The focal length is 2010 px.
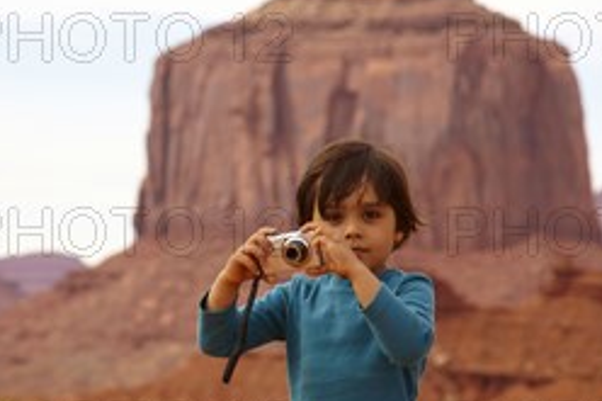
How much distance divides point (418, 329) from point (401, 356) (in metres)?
0.09

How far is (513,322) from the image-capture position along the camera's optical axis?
5668cm

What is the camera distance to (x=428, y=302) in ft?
19.1

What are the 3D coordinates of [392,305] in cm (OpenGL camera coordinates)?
(25, -29, -552)

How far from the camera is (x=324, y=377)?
5778 millimetres

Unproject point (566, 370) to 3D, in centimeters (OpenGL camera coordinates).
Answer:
(707, -453, -5383)

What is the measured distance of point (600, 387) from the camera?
52662 millimetres

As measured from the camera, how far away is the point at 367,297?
18.0 ft

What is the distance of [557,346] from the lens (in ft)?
181

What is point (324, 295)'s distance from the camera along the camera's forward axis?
19.3ft

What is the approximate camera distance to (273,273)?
19.2ft

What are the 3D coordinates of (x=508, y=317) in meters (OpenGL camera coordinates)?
(5.84, -3.29, -56.96)

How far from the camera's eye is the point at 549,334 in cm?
5580
